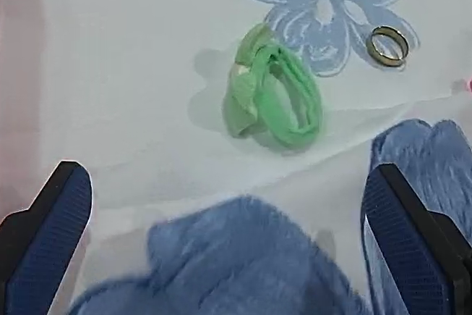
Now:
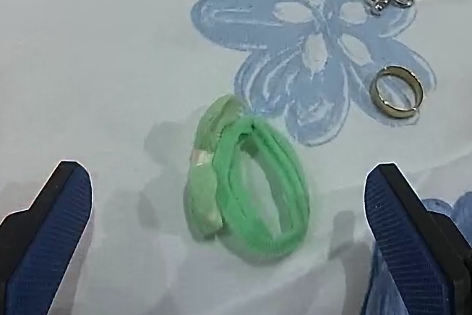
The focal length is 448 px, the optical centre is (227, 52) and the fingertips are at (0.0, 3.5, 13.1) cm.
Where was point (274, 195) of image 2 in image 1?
[294, 107]
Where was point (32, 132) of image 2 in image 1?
[104, 50]
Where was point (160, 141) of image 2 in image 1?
[206, 63]
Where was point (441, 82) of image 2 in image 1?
[423, 43]
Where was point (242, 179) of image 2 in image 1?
[272, 88]
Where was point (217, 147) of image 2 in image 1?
[253, 62]
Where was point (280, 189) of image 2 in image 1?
[299, 100]
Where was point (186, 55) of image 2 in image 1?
[224, 2]
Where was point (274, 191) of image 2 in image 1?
[294, 104]
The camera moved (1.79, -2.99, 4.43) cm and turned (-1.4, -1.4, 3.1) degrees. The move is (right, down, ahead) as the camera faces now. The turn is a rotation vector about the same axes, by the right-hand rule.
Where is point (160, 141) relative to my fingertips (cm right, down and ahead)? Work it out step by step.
Same point in image 1: (206, 63)
Lens distortion: small
With the camera's turn undone = (206, 63) rotated by (1.4, 1.4, -3.1) degrees = (217, 53)
Shift in y = 53 - 141 = -88 px
Pixels from centre = 53 - 52 = 1 px
Depth = (focal length * move down - pixels from centre * move ahead) / shift = (448 * (-2.99) - 1 * 4.43) / (-88) = (-1339.52 - 4.43) / (-88) = -1343.95 / (-88) = 15.3 cm
Right of the camera = (x - centre x) * depth / focal length = (160 - 227) * 15.3 / 448 = -2.3 cm
Down from the camera = (y - centre y) * depth / focal length = (141 - 52) * 15.3 / 448 = 3.0 cm
From the fingertips = (right, down, depth) - fingertips = (-2.3, 3.0, 15.3) - (0.0, 3.5, 13.1) = (-2.3, -0.5, 2.2) cm
Between the fingers? no
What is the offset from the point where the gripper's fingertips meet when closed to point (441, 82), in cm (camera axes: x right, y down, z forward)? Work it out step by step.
Same point in image 1: (423, 43)
Lens distortion: too large to triangulate
Depth ≈ 18.6 cm
Right of the camera ≈ 9.7 cm
Down from the camera ≈ 1.3 cm
From the fingertips = (right, down, depth) - fingertips = (9.7, 1.3, 18.6) - (0.0, 3.5, 13.1) = (9.7, -2.2, 5.5) cm
Between the fingers? no
